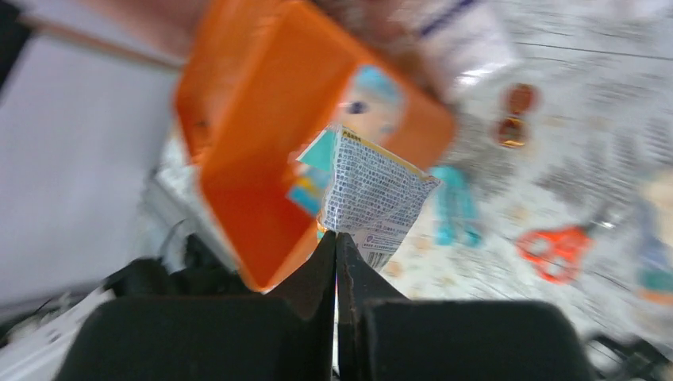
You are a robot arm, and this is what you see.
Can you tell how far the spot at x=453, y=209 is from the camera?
Close to 13 in.
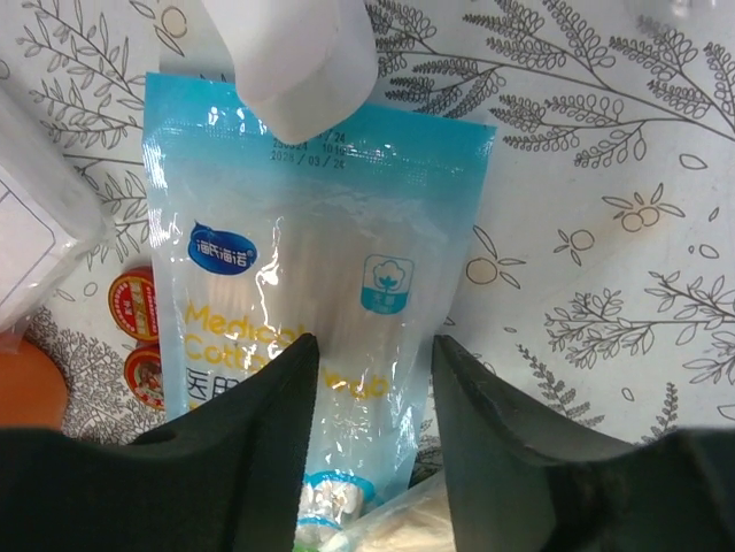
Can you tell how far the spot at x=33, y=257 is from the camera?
Close to 6 in.
